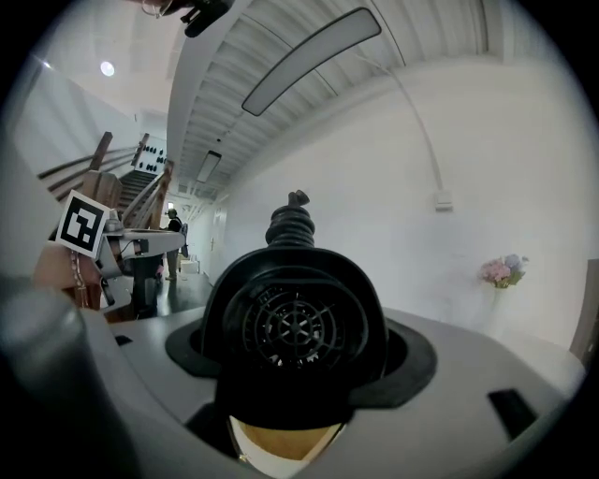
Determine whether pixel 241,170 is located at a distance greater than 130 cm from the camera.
yes
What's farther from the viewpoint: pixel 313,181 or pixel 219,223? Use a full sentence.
Depth comparison of pixel 313,181 and pixel 219,223: the farther is pixel 219,223.
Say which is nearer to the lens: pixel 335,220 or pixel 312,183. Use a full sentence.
Between pixel 335,220 and pixel 312,183, the one closer to the camera is pixel 335,220.
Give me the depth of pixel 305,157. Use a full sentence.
From where the picture was taken, pixel 305,157 is about 128.8 cm away.
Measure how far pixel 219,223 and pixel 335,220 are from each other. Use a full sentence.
As the crow flies, pixel 219,223 to pixel 335,220 is 315.5 cm.
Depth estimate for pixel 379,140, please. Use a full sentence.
Relative to the camera, pixel 379,140 sits at a depth of 77.5 cm.
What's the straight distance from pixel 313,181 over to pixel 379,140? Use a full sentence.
Taking depth into account, pixel 313,181 and pixel 379,140 are 60.8 cm apart.
